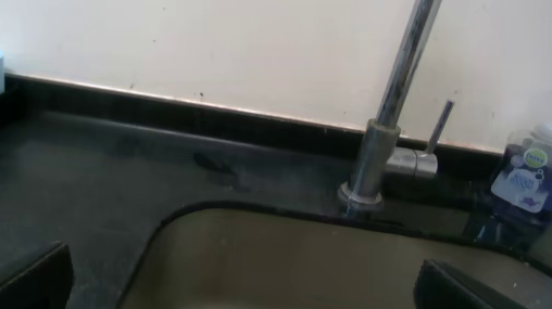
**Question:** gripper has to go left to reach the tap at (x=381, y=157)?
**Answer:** no

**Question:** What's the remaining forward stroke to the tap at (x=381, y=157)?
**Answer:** 26.9 centimeters

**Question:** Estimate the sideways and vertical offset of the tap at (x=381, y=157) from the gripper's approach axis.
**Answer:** right: 14.7 centimeters, then down: 12.5 centimeters

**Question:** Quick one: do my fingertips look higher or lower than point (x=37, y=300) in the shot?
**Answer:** higher

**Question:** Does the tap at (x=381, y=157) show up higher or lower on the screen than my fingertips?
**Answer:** higher

